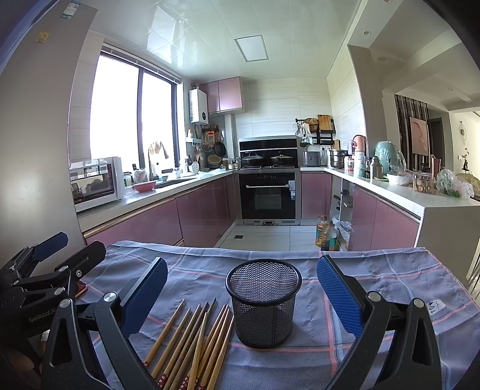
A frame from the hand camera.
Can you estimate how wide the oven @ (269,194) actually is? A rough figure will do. about 860 mm
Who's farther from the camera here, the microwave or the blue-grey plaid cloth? the microwave
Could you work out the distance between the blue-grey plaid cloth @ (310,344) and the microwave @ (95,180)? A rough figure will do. about 1054 mm
